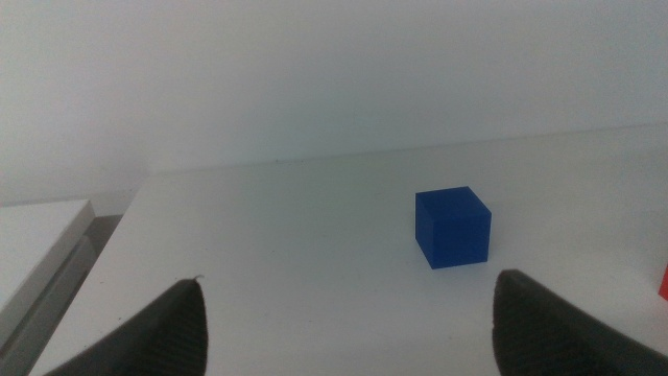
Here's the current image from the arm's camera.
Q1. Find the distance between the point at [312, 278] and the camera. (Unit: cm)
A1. Estimated at 41.6 cm.

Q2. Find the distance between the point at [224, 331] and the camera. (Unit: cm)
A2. Estimated at 36.8 cm.

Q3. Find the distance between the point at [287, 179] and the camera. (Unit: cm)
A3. Estimated at 58.8 cm.

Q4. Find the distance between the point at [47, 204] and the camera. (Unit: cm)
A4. Estimated at 57.2 cm.

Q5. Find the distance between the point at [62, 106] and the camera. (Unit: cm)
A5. Estimated at 58.1 cm.

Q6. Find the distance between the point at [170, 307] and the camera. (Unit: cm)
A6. Estimated at 9.9 cm.

